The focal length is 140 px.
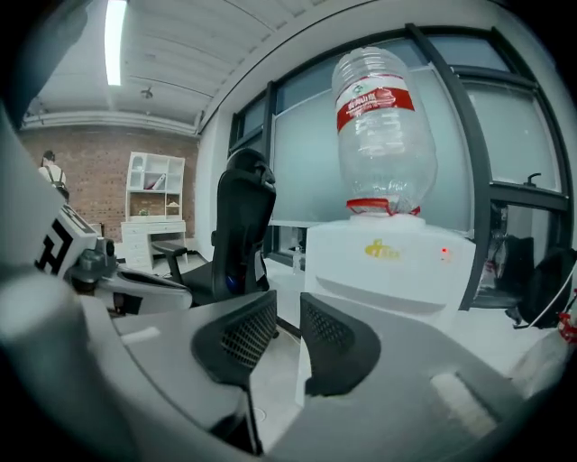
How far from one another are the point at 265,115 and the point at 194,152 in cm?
188.0

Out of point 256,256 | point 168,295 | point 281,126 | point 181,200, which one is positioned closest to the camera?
point 168,295

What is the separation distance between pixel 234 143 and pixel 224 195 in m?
1.944

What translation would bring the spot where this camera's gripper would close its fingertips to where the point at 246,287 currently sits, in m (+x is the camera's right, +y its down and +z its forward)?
(-0.198, 0.237, 0.515)

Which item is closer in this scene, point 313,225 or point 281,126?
point 313,225

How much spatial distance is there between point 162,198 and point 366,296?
2890mm

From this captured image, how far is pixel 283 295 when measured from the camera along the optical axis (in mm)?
803

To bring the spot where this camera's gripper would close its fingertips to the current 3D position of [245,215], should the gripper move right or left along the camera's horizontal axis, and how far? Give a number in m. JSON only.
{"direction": "left", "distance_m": 0.190}

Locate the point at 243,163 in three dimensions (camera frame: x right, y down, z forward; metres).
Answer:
(-0.208, -0.299, 0.586)

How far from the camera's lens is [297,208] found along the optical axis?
1197 millimetres

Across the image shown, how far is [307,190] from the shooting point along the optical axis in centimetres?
110.8

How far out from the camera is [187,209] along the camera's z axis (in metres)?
2.239

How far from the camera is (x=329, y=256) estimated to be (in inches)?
9.38

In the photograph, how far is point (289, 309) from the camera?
74.2 cm

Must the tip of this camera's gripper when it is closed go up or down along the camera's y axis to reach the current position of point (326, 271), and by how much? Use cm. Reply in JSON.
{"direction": "down", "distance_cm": 2.7}

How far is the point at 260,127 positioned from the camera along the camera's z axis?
1.336m

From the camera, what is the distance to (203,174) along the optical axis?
1.921 metres

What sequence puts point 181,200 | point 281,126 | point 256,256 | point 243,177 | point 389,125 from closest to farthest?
point 389,125 < point 243,177 < point 256,256 < point 281,126 < point 181,200

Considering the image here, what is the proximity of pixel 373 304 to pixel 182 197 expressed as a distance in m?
2.964

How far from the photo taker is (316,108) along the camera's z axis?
0.969m

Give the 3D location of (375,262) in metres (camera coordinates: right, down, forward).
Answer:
(0.134, 0.053, 0.186)

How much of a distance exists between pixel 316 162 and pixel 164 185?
2.475 meters

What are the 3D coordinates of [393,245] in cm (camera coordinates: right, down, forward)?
(15.3, 2.6, 16.9)

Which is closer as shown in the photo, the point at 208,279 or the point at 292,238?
the point at 208,279

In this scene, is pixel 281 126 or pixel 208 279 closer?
pixel 208 279

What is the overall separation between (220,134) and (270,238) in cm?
173.3

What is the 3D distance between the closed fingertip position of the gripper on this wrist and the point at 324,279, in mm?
169
